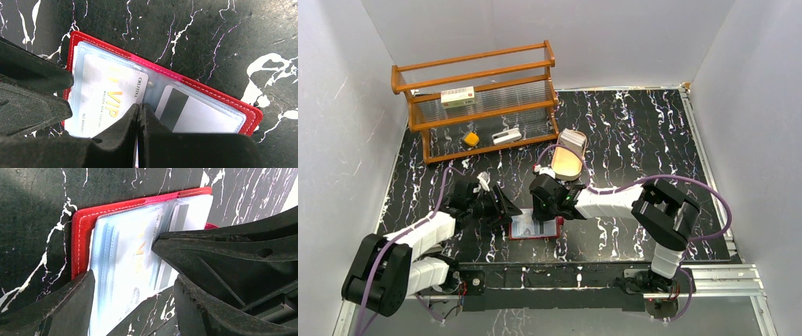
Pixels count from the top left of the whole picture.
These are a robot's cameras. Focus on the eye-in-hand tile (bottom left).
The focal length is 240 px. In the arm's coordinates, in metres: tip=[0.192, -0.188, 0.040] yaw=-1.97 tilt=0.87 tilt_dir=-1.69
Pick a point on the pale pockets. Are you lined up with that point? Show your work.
Pale pockets: at (128, 264)
Going straight down, the gripper lands at: (110, 263)
Gap right in the image: about 0.016 m
Gap up in the image: about -0.010 m
Image right, in the arm's axes = (cos(yaw), sin(yaw)) = (cos(-1.97), sin(-1.97)) = (-0.389, -0.921)
Image up, in the arm's axes = (-sin(yaw), cos(yaw)) = (0.921, -0.389)
Move = gap right * image right + gap up * image up = 0.016 * (-0.389, -0.921) + (-0.010) * (0.921, -0.389) = (-0.015, -0.011) m
New position = tip + move = (0.192, -0.188) + (-0.015, -0.011) = (0.177, -0.199) m
Distance to move = sqrt((-0.015)^2 + (-0.011)^2) = 0.019 m
Lined up (within 0.02 m)? 0.019 < 0.02, so yes
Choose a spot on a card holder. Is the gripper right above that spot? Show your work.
Card holder: at (81, 230)
Going straight down, the gripper lands at: (110, 263)
Gap right in the image: about -0.015 m
Gap up in the image: about 0.033 m
Image right, in the arm's axes = (cos(yaw), sin(yaw)) = (cos(-1.97), sin(-1.97)) = (-0.389, -0.921)
Image up, in the arm's axes = (-sin(yaw), cos(yaw)) = (0.921, -0.389)
Move = gap right * image right + gap up * image up = -0.015 * (-0.389, -0.921) + 0.033 * (0.921, -0.389) = (0.036, 0.001) m
New position = tip + move = (0.192, -0.188) + (0.036, 0.001) = (0.228, -0.187) m
Distance to move = sqrt(0.036^2 + 0.001^2) = 0.036 m
Lined up (within 0.02 m)? 0.036 >= 0.02, so no
